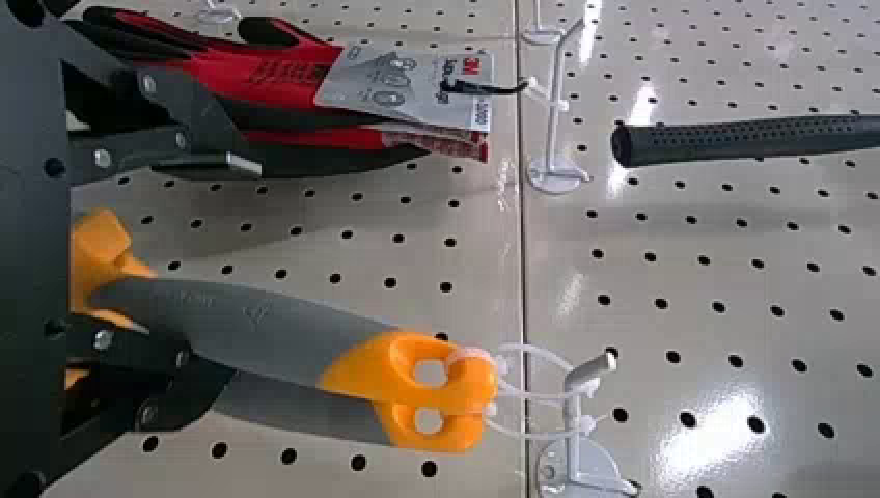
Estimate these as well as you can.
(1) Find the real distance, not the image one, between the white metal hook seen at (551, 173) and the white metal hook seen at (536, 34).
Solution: Roughly 17.6 cm in a straight line.
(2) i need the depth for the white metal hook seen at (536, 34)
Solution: It's 38.5 cm away.
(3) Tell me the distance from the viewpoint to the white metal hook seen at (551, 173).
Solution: About 27.7 cm from the camera.
